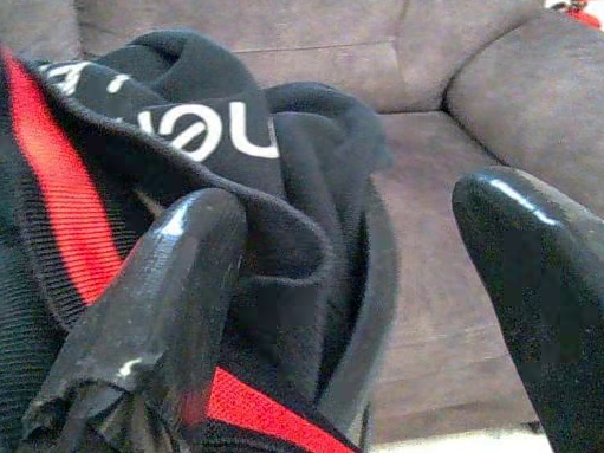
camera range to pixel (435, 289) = 572 millimeters
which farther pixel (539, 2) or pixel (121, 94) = Pixel (539, 2)
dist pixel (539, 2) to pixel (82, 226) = 1033 millimeters
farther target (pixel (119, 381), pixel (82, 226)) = Pixel (82, 226)
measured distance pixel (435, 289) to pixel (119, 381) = 549 millimeters
